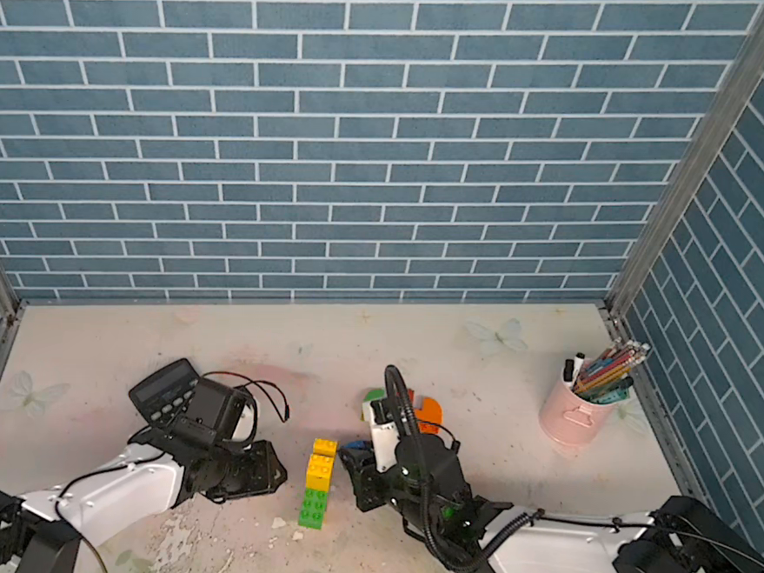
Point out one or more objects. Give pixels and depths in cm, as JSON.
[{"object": "black desk calculator", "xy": [149, 398], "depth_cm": 105.8}, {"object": "coloured pencils bundle", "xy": [603, 378], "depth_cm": 97.0}, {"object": "pink pencil cup", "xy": [573, 419], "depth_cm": 98.3}]
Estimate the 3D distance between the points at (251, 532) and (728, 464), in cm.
73.0
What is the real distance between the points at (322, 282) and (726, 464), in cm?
72.8
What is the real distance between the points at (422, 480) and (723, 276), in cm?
64.2
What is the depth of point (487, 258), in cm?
119.6
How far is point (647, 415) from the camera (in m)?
1.088
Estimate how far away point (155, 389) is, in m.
1.065
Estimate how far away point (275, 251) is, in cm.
118.0
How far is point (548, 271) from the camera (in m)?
1.225
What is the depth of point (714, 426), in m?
1.007
